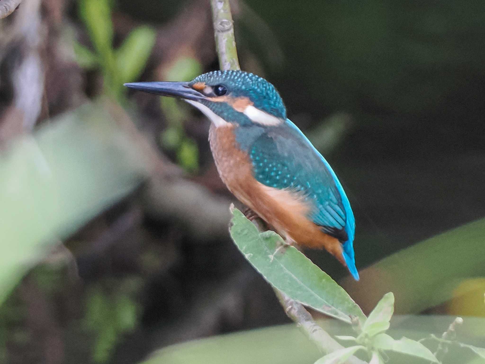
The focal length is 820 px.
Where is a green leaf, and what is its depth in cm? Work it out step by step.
Position in the image: (292, 270)
Opposite edges: (231, 225), (364, 319)
Size in pixels = sqrt((364 - 231)^2 + (319 - 225)^2) = 163 px
Real size: about 6.6 cm
Distance = focal length * real size / size in pixels = 820 * 6.6 / 163 = 33.2 cm
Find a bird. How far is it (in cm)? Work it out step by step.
Position in the image: (270, 161)
Opposite edges: (196, 77), (357, 279)
Size in pixels = sqrt((357 - 196)^2 + (279 - 77)^2) = 258 px
Real size: about 13.8 cm
Distance = focal length * real size / size in pixels = 820 * 13.8 / 258 = 43.9 cm
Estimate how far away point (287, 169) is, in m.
0.430
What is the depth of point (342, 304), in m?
0.335
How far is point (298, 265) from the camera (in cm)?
33.7
